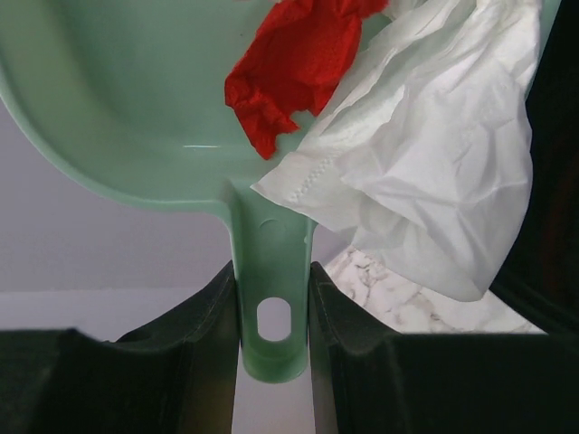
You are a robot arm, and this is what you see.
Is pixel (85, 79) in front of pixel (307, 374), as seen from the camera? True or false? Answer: True.
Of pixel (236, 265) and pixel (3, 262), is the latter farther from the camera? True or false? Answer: True.
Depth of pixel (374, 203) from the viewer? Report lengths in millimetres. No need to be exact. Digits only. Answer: 111
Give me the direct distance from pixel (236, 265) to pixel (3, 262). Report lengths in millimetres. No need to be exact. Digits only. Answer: 476
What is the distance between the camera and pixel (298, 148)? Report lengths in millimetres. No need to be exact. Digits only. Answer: 122
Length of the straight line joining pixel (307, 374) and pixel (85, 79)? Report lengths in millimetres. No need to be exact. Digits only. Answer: 612
